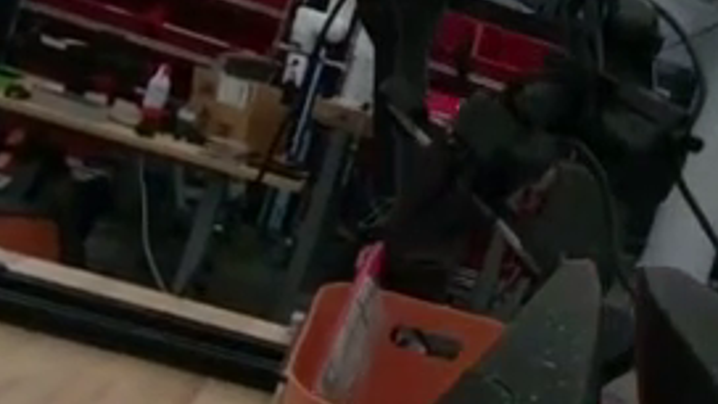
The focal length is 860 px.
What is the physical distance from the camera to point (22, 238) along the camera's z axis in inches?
115.04

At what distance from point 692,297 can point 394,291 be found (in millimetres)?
651

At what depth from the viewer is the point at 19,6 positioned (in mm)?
3526

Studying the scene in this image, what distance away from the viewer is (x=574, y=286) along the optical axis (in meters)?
0.094

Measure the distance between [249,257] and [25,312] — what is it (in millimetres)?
2656

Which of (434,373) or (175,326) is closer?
(434,373)

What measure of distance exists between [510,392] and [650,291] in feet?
0.095

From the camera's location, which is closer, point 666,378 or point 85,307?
point 666,378

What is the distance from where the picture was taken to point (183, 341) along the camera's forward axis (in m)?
0.779

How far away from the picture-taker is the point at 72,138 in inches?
119.88

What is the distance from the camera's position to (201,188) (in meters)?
3.437

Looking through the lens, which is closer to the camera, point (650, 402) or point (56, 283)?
point (650, 402)

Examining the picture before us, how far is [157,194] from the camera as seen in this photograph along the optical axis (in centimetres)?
341.8

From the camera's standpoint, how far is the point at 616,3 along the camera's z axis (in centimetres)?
60.2

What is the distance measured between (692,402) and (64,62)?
3.611m

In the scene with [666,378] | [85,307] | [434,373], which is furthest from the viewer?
[85,307]

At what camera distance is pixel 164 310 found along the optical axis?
33.97 inches

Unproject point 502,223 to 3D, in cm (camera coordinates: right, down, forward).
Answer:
(10.1, 1.5, 59.6)

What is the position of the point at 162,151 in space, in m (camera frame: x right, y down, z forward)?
(-0.585, -0.159, 2.820)

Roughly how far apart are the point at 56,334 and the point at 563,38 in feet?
1.556

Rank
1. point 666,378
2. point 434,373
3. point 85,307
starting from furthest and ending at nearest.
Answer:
point 85,307 → point 434,373 → point 666,378

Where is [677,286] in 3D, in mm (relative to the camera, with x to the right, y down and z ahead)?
(35, 10, 90)

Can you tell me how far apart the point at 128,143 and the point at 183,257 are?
0.640 metres
